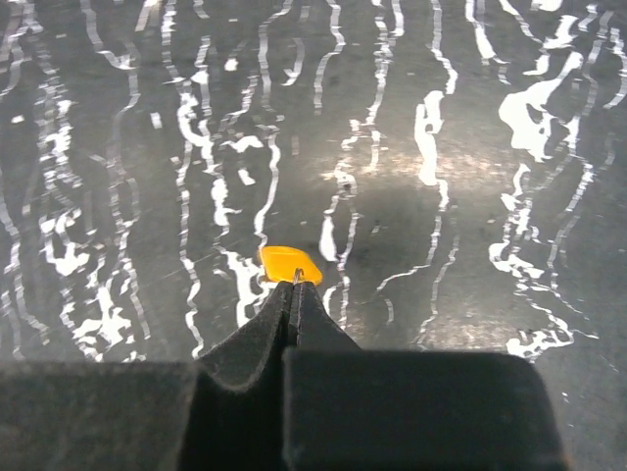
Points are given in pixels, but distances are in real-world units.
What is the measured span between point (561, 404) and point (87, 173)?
32.9cm

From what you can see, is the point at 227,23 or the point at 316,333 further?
the point at 227,23

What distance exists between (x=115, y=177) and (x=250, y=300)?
0.396 feet

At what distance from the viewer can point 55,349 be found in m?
0.301

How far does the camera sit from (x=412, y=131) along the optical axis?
244 mm

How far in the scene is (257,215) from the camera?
0.869 ft

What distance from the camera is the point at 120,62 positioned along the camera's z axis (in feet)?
0.887

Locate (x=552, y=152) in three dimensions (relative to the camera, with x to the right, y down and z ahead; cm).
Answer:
(13.1, -4.6, 23.2)

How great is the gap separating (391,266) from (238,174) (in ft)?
0.358

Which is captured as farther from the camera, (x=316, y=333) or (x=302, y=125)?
(x=302, y=125)

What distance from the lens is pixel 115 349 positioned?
0.959 feet

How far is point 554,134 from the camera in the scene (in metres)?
0.231

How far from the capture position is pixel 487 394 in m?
0.032

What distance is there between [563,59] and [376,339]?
0.188m

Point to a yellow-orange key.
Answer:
[290,265]

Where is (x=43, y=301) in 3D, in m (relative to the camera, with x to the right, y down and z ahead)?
(-0.191, 0.047, 0.299)

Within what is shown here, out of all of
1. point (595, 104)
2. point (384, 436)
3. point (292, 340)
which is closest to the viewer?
point (384, 436)

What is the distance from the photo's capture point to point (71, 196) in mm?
286
